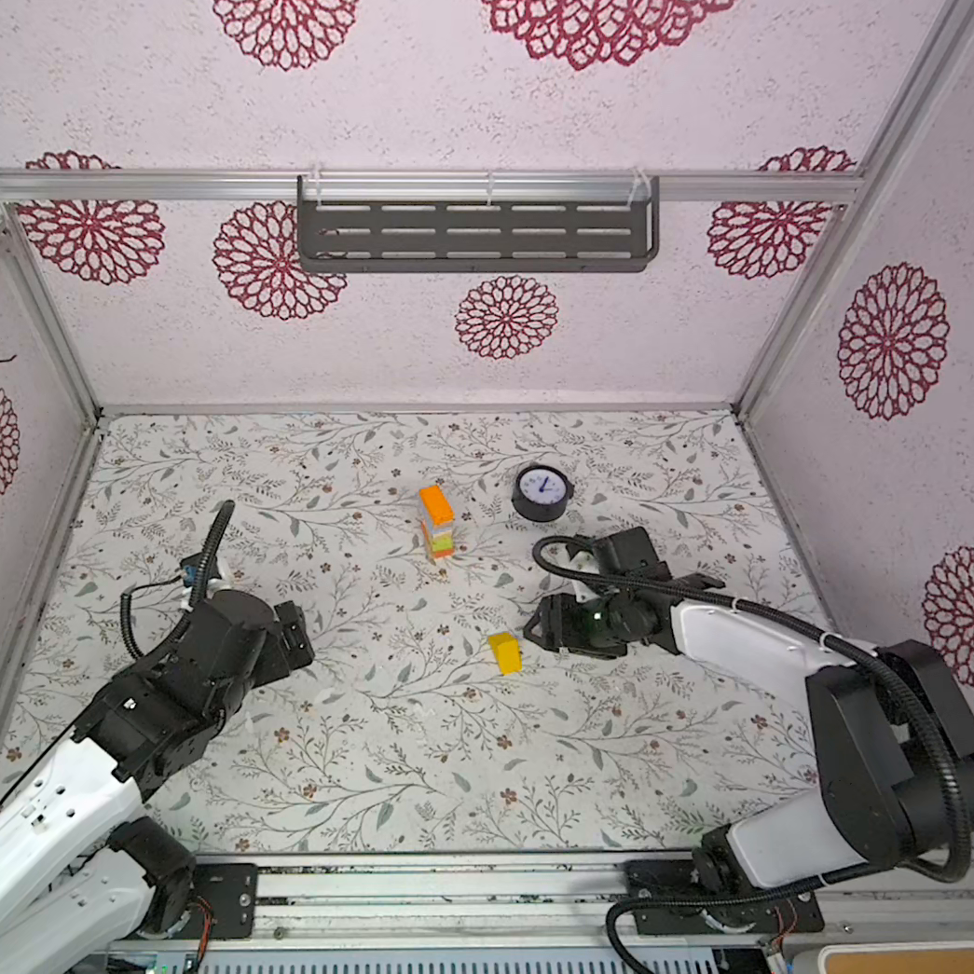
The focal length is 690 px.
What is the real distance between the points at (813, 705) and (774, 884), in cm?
25.3
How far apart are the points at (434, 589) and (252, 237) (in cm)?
58.6
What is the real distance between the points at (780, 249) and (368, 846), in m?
1.02
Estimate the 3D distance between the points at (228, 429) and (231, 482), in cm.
12.4
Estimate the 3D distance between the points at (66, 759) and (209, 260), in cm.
77.1
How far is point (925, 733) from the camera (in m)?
0.49
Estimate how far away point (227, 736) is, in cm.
87.4
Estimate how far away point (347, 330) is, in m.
1.16
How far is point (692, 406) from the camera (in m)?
1.26
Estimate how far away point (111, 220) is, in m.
1.00
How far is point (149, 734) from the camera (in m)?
0.52
